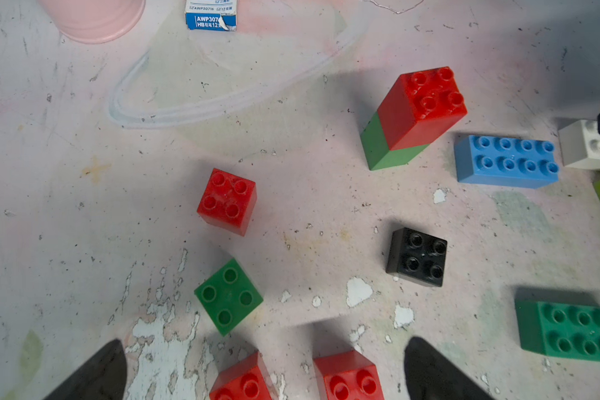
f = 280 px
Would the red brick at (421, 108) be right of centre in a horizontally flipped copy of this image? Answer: no
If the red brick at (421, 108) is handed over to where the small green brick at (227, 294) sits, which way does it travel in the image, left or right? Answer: left
